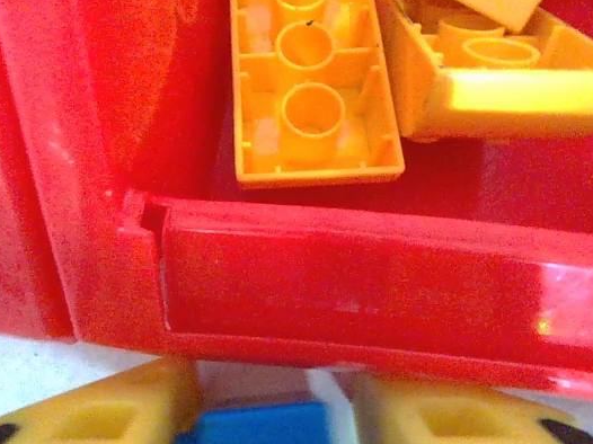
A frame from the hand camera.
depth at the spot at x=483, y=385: 75 mm
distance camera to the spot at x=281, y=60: 88 mm
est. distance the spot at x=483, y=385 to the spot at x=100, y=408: 62 mm
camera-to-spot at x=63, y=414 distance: 65 mm
